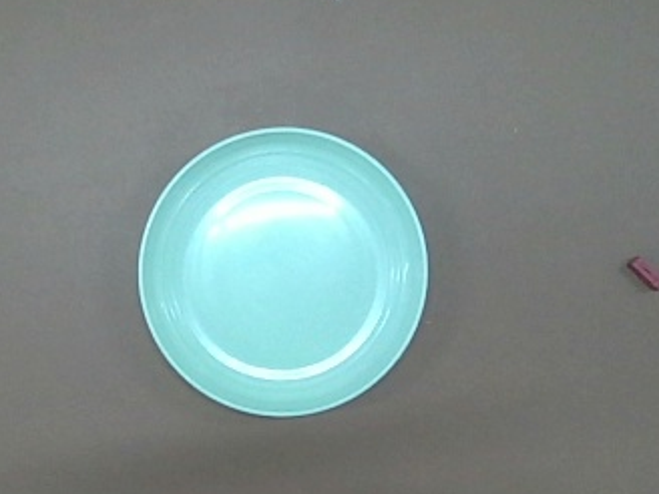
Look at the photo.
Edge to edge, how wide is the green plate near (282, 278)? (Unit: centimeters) It's about 19.8 centimeters across.
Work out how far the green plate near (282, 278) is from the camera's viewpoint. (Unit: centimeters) Somewhere near 55.0 centimeters.
